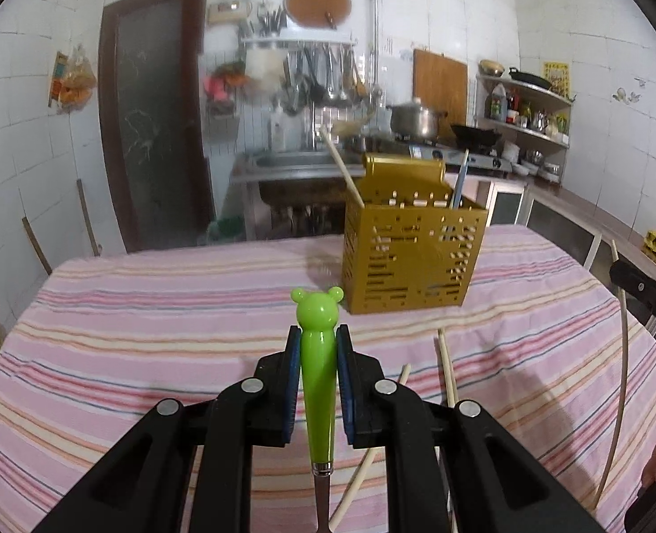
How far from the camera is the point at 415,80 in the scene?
52.06 inches

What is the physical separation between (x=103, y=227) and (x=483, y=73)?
109.09 inches

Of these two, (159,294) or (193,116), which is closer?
(159,294)

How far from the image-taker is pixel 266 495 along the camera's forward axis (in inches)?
5.49

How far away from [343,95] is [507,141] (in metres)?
1.288

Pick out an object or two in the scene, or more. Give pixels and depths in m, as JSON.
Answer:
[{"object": "gold perforated metal utensil caddy", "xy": [411, 250], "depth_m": 0.277}, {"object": "metal fork", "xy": [318, 384], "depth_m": 0.105}]

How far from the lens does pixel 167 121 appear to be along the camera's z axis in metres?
1.151

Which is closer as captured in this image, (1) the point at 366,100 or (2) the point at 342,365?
(2) the point at 342,365

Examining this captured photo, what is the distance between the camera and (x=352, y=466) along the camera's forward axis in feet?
0.536

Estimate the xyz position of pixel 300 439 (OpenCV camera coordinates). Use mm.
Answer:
(-20, 134, 183)

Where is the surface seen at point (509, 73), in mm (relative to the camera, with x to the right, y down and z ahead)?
(1260, -1310, 1211)

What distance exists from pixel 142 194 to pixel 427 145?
5.157 ft

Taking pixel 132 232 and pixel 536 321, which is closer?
pixel 536 321

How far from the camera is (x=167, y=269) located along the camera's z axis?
0.366 metres

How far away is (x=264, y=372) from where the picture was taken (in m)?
0.083

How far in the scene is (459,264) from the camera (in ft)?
0.968

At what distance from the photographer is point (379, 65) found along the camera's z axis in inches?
48.88

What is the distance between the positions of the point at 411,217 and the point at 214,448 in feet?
0.822
